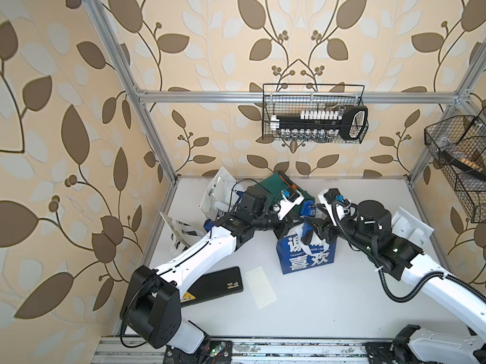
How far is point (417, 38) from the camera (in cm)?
80.1
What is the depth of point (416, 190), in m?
1.24
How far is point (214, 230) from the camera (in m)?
0.58
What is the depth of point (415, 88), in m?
0.92
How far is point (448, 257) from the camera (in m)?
1.02
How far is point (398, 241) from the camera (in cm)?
56.1
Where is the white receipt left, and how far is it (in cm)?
(264, 293), 88.1 cm
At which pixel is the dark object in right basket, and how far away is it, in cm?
(457, 163), 75.2 cm
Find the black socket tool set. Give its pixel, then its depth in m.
(348, 123), 0.828 m
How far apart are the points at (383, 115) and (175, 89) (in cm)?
80.4
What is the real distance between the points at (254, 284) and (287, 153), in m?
0.60
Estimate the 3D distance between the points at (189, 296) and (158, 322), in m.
0.45
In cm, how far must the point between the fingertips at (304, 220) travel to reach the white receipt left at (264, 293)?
31.0
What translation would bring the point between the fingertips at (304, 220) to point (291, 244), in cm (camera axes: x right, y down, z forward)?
-3.6, 8.2, 5.4
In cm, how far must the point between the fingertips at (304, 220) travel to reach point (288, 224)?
10.6
